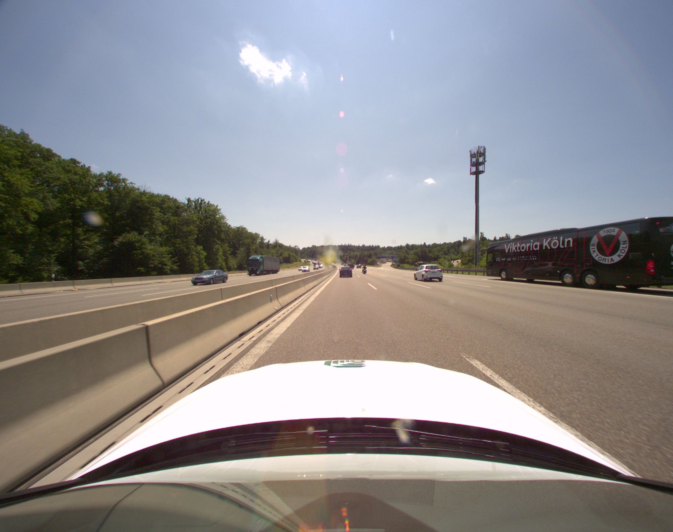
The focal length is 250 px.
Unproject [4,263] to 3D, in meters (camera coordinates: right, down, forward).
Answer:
(-39.49, -0.17, 29.53)

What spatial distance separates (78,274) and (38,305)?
65123 mm

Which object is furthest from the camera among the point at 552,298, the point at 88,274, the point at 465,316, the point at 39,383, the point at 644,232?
the point at 88,274

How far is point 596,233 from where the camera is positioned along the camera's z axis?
13673 millimetres

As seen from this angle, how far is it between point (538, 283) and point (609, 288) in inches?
210

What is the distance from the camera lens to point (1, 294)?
17288mm

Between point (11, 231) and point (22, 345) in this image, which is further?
point (11, 231)

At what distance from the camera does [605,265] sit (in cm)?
1304

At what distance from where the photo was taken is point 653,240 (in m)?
11.0

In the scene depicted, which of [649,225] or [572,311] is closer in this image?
[572,311]

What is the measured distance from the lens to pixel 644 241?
11399mm

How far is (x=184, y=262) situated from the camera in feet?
213

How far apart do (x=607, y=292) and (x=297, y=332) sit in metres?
15.7

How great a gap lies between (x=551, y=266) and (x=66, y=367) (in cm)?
2167

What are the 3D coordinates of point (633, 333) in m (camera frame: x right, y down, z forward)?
(6.14, 1.44, 5.28)

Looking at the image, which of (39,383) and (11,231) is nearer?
(39,383)

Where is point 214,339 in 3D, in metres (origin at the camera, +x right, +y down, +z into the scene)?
(-2.34, 1.37, 4.64)

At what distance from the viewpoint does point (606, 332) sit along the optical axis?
5.36 m

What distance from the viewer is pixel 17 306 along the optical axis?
13.3 metres

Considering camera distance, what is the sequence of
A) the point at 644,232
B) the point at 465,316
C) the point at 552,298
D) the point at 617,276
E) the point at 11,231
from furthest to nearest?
1. the point at 11,231
2. the point at 617,276
3. the point at 644,232
4. the point at 552,298
5. the point at 465,316

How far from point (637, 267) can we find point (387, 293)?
11504 mm

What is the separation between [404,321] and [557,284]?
1713 cm

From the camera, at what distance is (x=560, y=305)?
9.05 m
